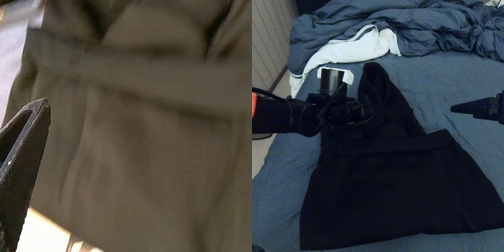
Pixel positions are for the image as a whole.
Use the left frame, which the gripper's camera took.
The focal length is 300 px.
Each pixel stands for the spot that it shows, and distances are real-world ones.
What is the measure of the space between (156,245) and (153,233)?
0.038 feet

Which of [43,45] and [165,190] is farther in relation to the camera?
[43,45]

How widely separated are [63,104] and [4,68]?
0.770 ft

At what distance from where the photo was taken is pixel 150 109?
1.019ft

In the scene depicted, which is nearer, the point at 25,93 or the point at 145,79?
the point at 145,79

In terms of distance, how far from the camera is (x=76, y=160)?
0.35 metres

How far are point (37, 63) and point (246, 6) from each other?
0.882 ft

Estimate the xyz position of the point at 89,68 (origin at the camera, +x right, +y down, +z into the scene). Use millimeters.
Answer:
(-42, -66, 349)

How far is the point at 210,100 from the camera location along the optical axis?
27.0cm

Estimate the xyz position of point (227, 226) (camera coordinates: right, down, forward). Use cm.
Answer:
(8.8, 8.7, 25.9)

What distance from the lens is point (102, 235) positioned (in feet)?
1.06

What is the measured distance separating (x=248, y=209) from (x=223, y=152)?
0.05 m

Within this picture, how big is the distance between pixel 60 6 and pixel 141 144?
0.23 metres

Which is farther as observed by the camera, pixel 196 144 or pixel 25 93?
pixel 25 93

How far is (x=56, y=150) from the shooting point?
1.224 ft

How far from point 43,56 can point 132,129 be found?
16.8 centimetres

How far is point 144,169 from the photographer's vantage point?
300 mm

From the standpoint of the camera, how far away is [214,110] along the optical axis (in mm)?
271

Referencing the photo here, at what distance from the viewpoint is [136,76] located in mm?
312

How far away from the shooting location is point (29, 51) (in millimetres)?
417

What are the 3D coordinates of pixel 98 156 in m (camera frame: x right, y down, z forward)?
(-0.029, 0.033, 0.336)
